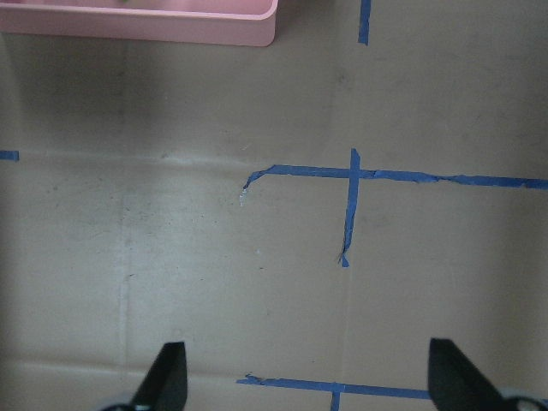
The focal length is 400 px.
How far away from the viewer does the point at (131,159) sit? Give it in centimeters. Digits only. 44.0
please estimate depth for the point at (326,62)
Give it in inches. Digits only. 16.5
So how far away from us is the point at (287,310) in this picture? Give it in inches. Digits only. 17.6
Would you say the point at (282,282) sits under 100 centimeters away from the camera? yes
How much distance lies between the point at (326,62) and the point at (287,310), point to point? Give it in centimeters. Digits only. 27.3
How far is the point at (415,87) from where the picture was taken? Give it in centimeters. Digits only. 41.7
